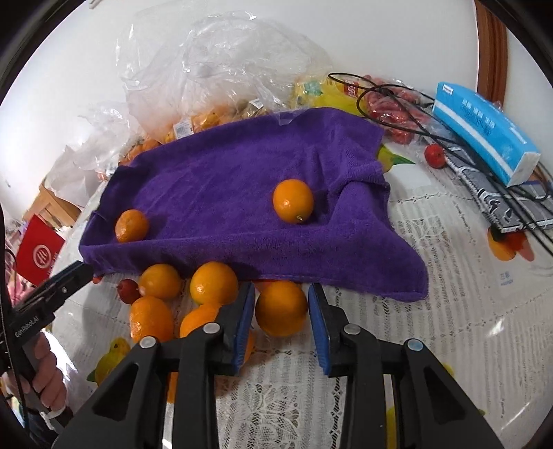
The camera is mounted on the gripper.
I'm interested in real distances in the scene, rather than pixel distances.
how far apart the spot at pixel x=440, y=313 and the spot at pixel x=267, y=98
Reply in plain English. Close to 31.9cm.
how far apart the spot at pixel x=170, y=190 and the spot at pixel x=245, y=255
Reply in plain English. Close to 18.4cm.
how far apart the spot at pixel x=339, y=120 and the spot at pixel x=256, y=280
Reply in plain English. Close to 19.2cm.
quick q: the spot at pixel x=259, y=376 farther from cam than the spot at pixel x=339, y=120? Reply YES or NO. NO
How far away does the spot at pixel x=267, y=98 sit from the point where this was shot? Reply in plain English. About 26.0cm from the camera.
